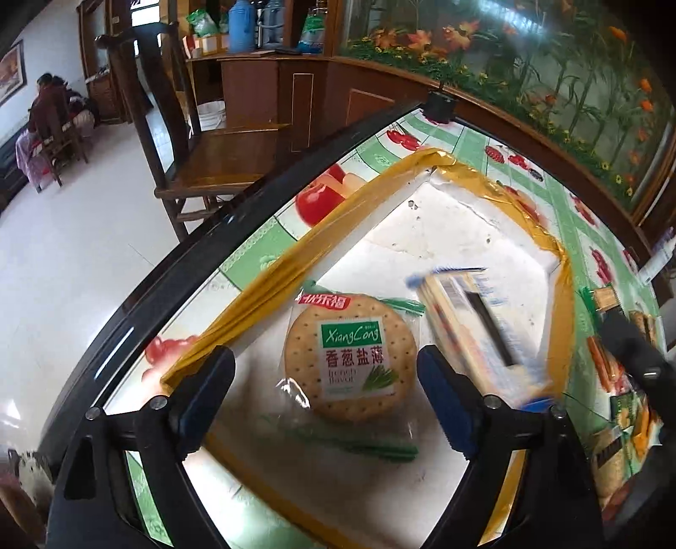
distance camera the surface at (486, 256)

204 mm

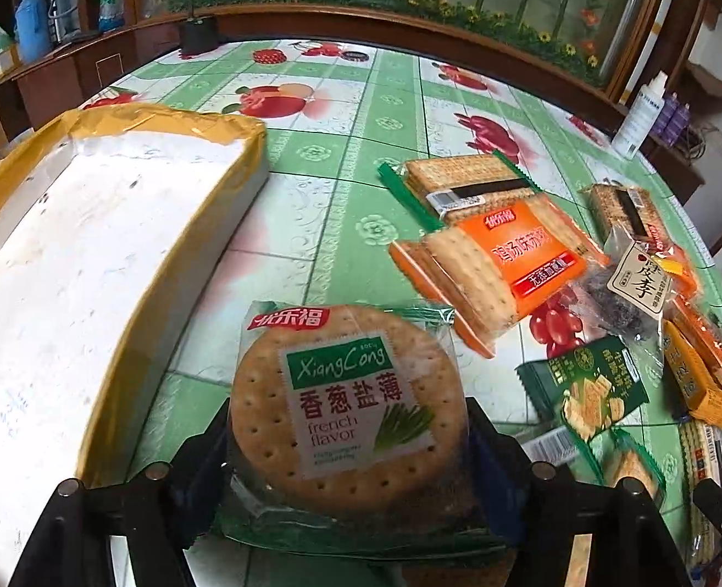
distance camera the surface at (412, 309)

136 mm

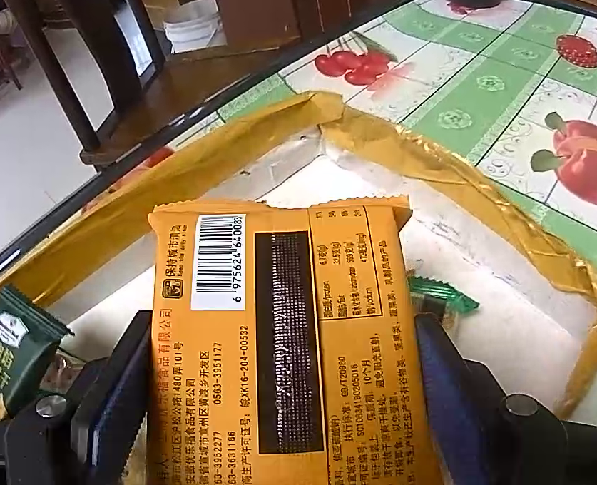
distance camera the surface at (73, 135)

1835 mm

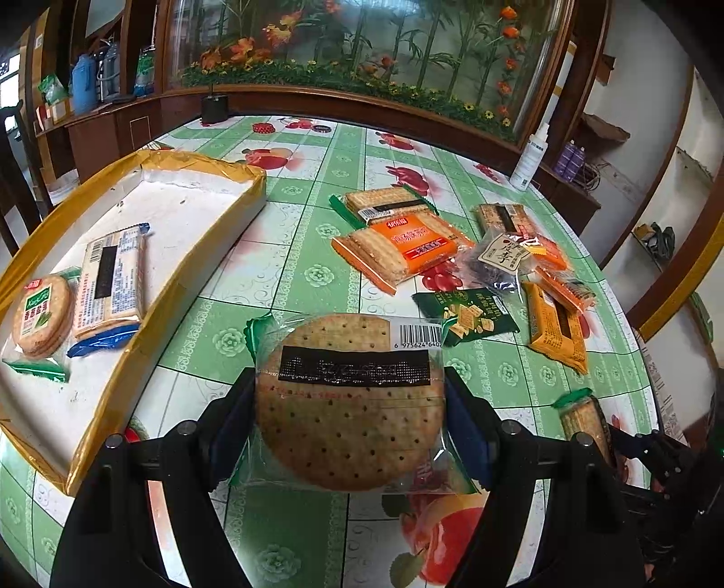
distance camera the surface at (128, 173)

220 mm

